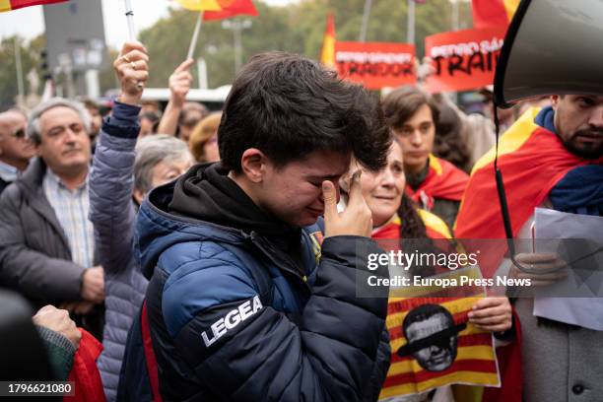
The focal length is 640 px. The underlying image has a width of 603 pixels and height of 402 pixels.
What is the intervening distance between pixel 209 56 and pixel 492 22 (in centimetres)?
5047

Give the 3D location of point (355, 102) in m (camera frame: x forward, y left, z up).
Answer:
(1.52, -0.13, 0.23)

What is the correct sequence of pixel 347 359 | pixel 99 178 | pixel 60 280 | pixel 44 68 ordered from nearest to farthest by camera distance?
1. pixel 347 359
2. pixel 99 178
3. pixel 60 280
4. pixel 44 68

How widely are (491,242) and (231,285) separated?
1358 mm

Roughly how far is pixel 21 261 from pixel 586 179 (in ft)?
8.90

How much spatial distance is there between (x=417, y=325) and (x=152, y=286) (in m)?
1.02

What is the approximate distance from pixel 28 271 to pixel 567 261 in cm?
259

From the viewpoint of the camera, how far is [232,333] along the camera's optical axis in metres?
1.33

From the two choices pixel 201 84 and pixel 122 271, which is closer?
pixel 122 271

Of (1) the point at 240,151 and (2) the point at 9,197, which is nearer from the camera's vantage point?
(1) the point at 240,151

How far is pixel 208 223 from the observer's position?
1501mm

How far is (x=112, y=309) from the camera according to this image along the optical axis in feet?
9.25

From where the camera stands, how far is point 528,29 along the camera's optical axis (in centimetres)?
173

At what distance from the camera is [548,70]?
1.77 meters

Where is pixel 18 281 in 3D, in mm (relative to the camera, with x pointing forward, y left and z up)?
(3324, 1476, -418)

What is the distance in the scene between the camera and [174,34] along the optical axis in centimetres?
4925

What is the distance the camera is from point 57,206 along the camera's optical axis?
11.4ft

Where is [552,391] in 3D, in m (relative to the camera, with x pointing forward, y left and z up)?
(2.19, -0.86, -0.65)

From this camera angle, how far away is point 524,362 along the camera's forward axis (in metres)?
2.26

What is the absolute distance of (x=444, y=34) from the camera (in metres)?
5.09

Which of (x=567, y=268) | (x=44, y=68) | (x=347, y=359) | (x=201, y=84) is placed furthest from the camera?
(x=201, y=84)

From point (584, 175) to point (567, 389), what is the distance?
28.6 inches
